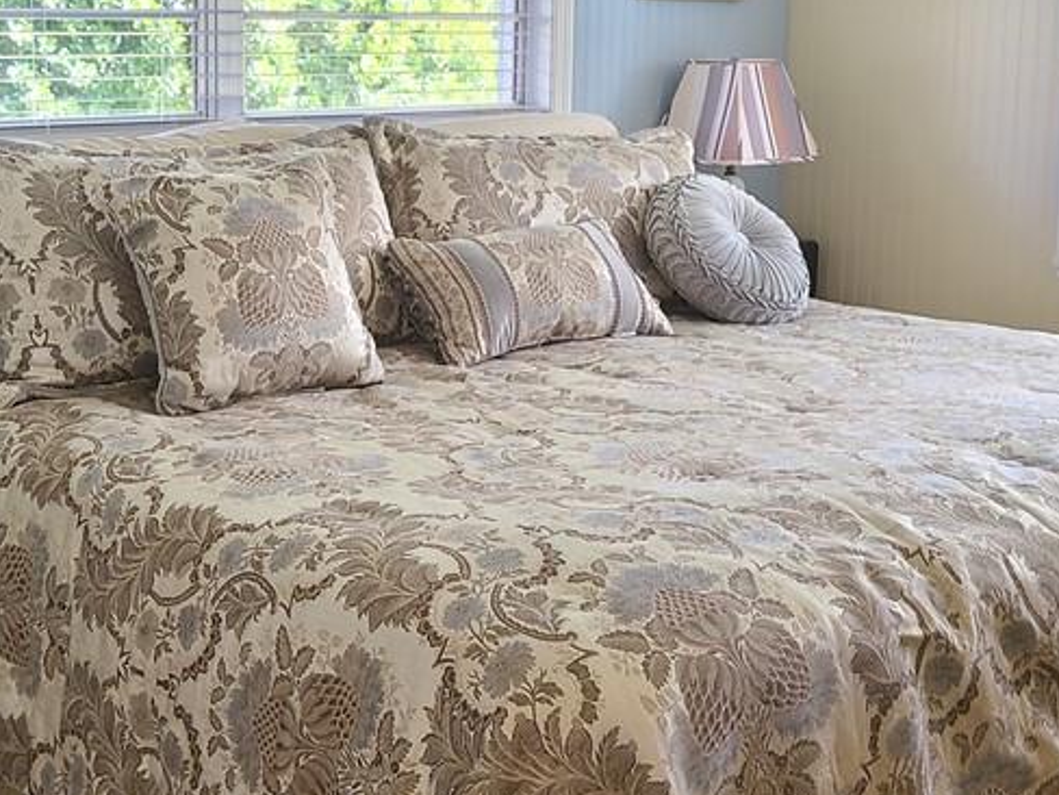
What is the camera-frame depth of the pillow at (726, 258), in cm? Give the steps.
Edges: (646, 251), (802, 251)
Actual span across the view ≈ 31.6 cm
Span in the image = 802 - 646 = 156 px
Focal length ≈ 1670 px
Depth = focal length × actual span / span in the image = 1670 × 31.6 / 156 = 338.3 cm
